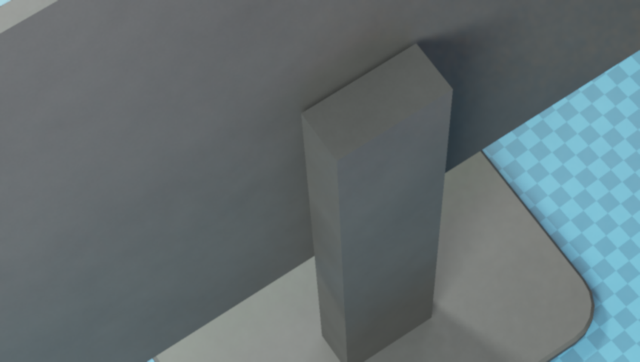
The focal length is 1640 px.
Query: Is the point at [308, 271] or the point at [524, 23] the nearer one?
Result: The point at [524, 23].
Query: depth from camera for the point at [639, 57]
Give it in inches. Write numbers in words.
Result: Thirty-eight inches.
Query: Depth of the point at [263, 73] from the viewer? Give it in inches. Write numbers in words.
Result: Twenty-four inches.
